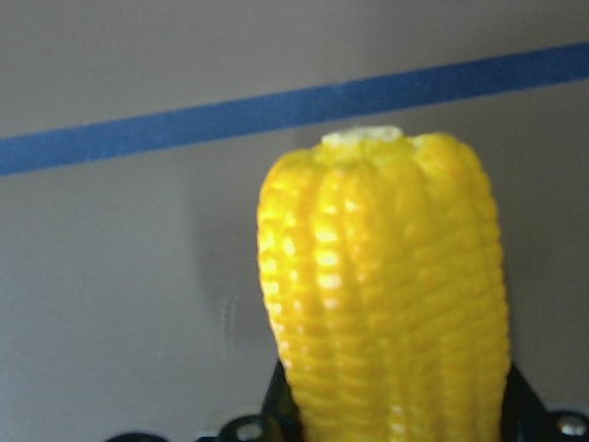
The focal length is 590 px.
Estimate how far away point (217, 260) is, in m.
0.160
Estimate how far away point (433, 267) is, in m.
0.117
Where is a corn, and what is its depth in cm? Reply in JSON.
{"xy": [381, 275], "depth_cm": 11.4}
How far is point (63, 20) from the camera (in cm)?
15.1
